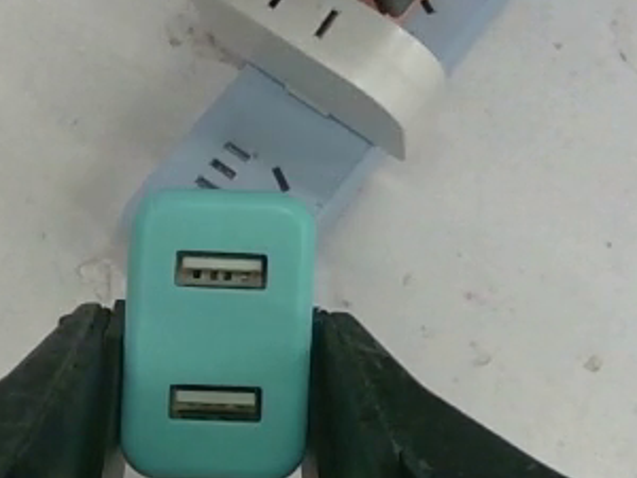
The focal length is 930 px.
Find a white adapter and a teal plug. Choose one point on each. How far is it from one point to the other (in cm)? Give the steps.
White adapter: pixel (279, 13), depth ≈ 20.2 cm
Teal plug: pixel (221, 241), depth ≈ 13.0 cm
Difference in the image plane ≈ 4.9 cm
Depth difference = 20.2 - 13.0 = 7.2 cm
Straight-line distance = √(difference in the image plane² + depth difference²) = √(4.9² + 7.2²) = 8.7 cm
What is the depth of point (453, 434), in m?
0.093
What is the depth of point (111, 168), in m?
0.275
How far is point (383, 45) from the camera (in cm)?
19.9
